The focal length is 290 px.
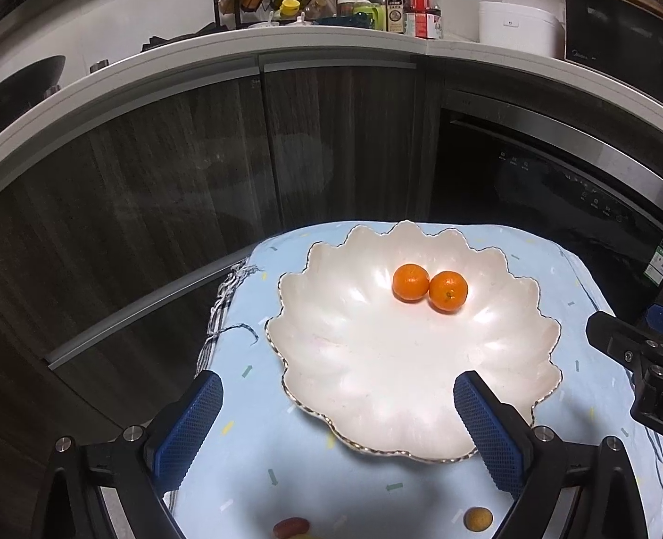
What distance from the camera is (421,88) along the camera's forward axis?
0.560 metres

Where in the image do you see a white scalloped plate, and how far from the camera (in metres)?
(365, 362), 0.280 metres

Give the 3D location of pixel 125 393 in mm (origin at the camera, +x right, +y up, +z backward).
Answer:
(-477, -271, -496)

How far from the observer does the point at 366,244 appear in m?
0.354

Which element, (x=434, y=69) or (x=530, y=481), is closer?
(x=530, y=481)

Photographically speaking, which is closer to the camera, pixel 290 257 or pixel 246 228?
pixel 290 257

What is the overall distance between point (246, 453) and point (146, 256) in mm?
367

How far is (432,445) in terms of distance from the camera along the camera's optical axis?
0.646 feet

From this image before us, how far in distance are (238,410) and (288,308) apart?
0.113m

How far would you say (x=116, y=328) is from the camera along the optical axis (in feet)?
1.416

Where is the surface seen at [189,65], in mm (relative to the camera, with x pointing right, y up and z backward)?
(-197, 289, -294)

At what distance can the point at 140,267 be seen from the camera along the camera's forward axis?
1.380 ft

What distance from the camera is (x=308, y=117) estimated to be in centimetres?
46.6

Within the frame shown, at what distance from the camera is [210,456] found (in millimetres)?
207

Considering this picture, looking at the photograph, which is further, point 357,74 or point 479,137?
point 479,137

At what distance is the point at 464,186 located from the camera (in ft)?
2.026

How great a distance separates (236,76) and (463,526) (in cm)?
60.0

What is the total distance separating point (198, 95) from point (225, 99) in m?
0.044
